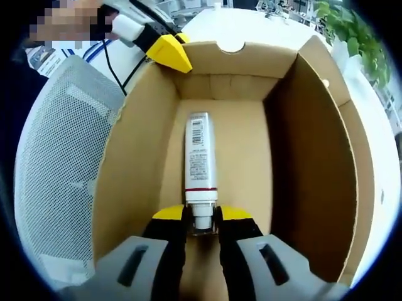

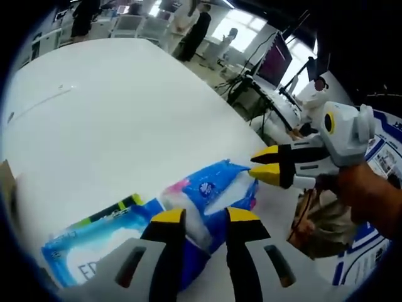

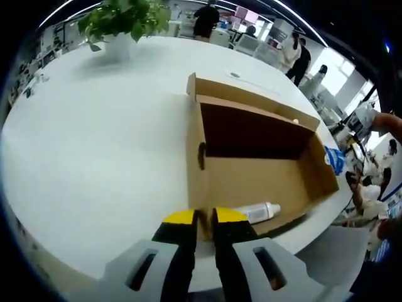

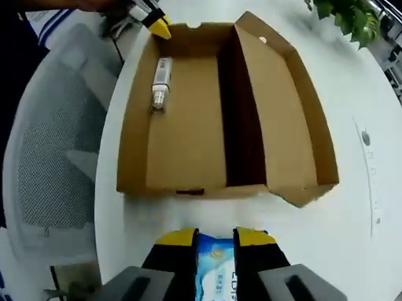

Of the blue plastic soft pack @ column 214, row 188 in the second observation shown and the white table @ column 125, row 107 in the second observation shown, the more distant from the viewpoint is the white table.
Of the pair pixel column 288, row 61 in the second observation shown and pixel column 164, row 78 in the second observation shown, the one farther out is pixel column 288, row 61 in the second observation shown.
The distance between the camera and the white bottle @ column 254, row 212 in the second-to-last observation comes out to 6 inches.
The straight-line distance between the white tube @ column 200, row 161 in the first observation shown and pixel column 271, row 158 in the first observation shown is 3 inches.
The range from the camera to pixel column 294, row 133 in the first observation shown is 5 inches.
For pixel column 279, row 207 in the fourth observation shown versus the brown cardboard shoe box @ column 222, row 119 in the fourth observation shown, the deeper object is the brown cardboard shoe box @ column 222, row 119 in the fourth observation shown.
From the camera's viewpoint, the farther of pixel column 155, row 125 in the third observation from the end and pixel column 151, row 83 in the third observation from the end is pixel column 151, row 83 in the third observation from the end.
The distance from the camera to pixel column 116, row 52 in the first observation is 47 inches.
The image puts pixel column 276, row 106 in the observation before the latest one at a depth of 14 inches.
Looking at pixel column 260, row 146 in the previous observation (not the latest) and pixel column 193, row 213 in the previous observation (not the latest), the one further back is pixel column 260, row 146 in the previous observation (not the latest).
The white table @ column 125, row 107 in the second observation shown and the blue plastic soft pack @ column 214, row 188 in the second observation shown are 9 inches apart.
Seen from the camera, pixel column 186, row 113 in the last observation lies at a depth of 11 inches.
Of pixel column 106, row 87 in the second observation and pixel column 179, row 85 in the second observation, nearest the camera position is pixel column 106, row 87 in the second observation.
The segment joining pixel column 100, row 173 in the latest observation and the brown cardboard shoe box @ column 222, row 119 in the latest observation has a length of 9 inches.
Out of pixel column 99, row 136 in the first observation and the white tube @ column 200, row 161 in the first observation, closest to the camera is the white tube @ column 200, row 161 in the first observation.
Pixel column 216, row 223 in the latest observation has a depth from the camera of 9 inches.
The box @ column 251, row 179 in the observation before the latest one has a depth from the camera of 9 inches.
